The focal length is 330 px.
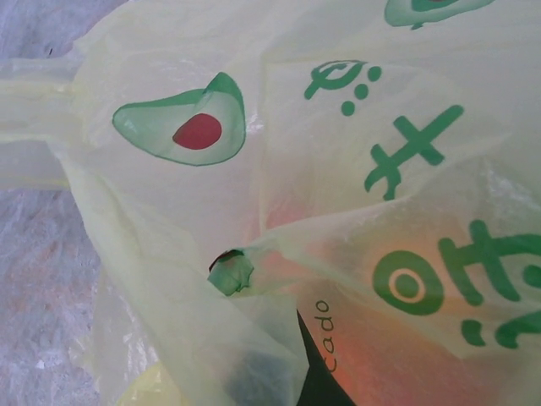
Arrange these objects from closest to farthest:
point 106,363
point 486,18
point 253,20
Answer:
point 486,18 < point 106,363 < point 253,20

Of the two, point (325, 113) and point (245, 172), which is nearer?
point (325, 113)

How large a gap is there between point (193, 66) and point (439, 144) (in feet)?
0.837

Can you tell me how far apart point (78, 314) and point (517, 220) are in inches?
14.96

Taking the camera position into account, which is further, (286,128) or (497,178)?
(286,128)

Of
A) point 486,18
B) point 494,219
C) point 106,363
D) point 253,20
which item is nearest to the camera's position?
point 494,219

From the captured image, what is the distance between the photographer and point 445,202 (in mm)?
216

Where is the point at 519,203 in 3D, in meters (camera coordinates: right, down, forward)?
(0.154, 0.000, 0.205)

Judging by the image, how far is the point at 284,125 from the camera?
287 millimetres

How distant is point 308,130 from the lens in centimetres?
27.6

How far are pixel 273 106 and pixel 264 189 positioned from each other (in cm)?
7.8

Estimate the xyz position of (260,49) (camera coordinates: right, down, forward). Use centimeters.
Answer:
(-1.3, -15.2, 32.5)

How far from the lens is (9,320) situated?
364 mm

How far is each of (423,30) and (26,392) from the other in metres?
0.499

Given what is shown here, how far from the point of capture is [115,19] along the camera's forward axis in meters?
0.408

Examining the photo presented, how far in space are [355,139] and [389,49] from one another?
84mm

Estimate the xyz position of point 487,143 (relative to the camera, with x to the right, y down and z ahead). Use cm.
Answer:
(14.5, -4.1, 22.3)

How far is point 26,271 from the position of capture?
0.370m

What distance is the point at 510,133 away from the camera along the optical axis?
22.0cm

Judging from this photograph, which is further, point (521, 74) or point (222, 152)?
point (222, 152)

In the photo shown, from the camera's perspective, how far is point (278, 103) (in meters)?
0.297

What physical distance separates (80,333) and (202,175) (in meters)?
0.195

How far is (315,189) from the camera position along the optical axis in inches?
10.12
